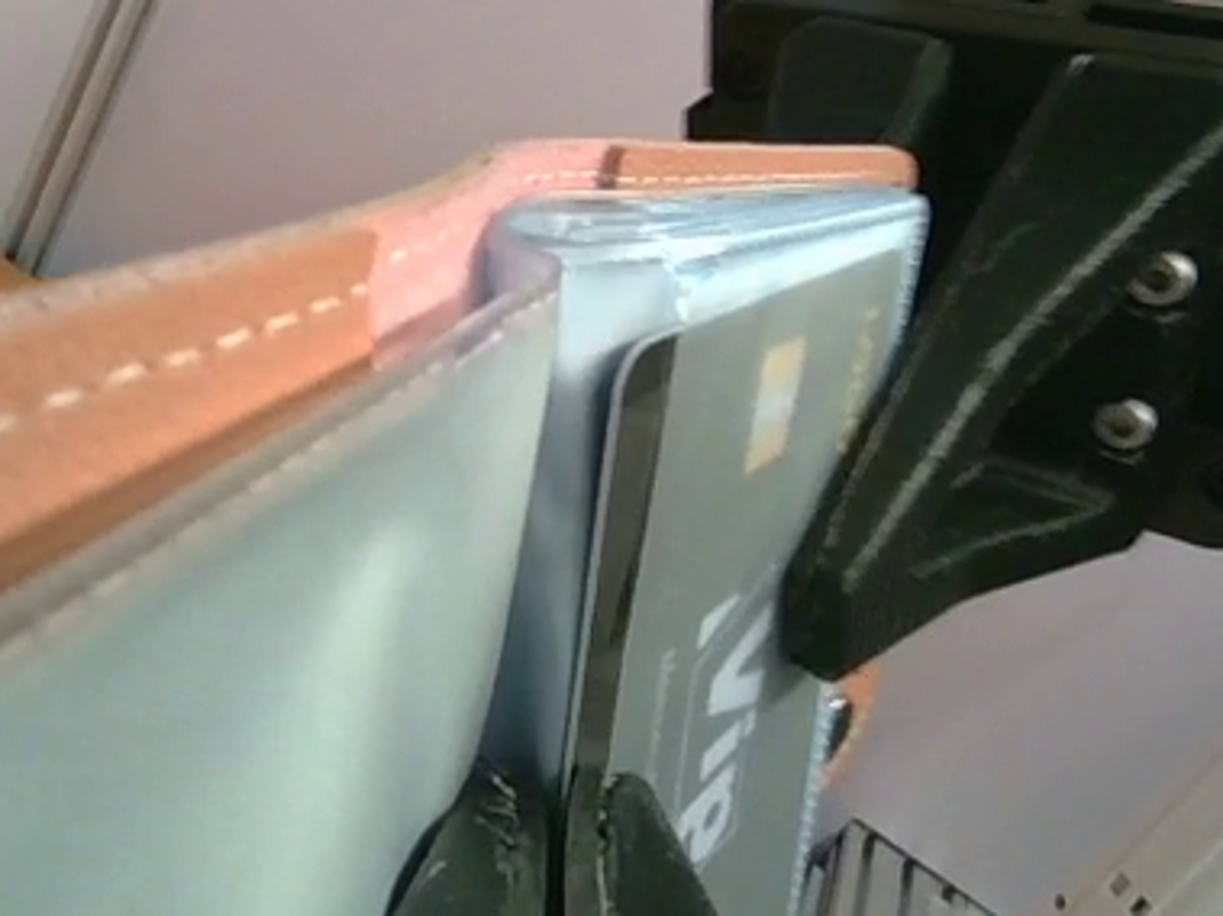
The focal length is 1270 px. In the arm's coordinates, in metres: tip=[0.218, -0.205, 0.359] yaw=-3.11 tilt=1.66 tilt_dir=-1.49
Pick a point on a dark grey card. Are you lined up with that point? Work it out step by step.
Dark grey card: at (737, 601)
Going straight down, the gripper lands at: (556, 844)
Gap right in the image ~ 0.010 m
Gap up in the image ~ 0.021 m
Image right, in the arm's axes = (cos(yaw), sin(yaw)) = (cos(-3.11), sin(-3.11)) = (-1.000, -0.032)
Image up, in the arm's axes = (-sin(yaw), cos(yaw)) = (0.032, -1.000)
Move = gap right * image right + gap up * image up = 0.010 * (-1.000, -0.032) + 0.021 * (0.032, -1.000) = (-0.009, -0.021) m
New position = tip + move = (0.218, -0.205) + (-0.009, -0.021) = (0.209, -0.226) m
Distance to move = sqrt((-0.009)**2 + (-0.021)**2) = 0.023 m
Lined up (within 0.02 m)? 0.023 >= 0.02, so no
